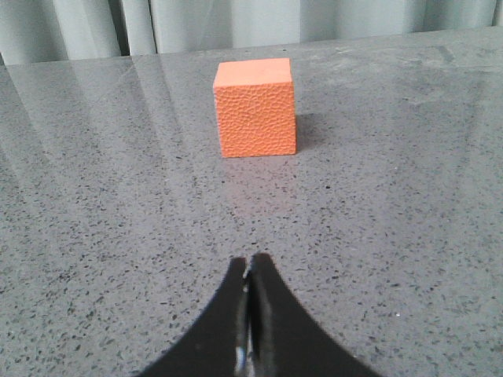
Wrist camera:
I need the width of the orange cube.
A. 14 mm B. 58 mm C. 7 mm D. 28 mm
B
what is distance of the orange cube to the camera
A. 546 mm B. 281 mm
B
